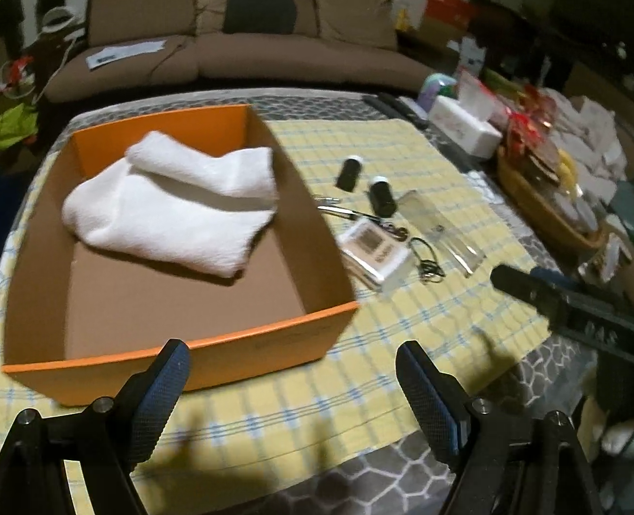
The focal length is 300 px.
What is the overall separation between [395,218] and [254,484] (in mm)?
352

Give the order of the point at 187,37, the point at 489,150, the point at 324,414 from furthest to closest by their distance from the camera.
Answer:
the point at 187,37, the point at 489,150, the point at 324,414

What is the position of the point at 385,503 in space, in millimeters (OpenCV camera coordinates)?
(61, 197, 177)

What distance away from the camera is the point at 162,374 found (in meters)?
0.082

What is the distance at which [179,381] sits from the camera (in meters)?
0.094

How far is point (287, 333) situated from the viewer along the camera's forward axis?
169mm

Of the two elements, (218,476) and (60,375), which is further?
(218,476)

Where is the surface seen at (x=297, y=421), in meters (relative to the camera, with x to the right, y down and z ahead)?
(-0.013, 0.127, 0.207)

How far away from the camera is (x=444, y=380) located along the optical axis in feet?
0.275

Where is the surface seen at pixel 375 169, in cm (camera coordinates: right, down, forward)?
(9.7, -14.4, 47.1)

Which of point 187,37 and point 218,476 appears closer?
point 218,476

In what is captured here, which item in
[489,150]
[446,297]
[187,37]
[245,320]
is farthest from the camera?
[187,37]

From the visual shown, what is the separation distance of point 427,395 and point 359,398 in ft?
0.546

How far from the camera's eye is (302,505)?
0.167 metres

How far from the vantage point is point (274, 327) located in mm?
158

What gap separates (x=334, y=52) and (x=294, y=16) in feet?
1.108

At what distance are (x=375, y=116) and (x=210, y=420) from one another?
66.9cm

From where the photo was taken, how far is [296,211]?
0.267m

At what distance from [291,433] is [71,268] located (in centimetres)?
27.3

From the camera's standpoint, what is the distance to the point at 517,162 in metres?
0.548

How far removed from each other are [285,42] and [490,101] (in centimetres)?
96.5

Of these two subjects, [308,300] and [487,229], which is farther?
[487,229]

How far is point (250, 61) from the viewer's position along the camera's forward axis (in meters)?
0.911
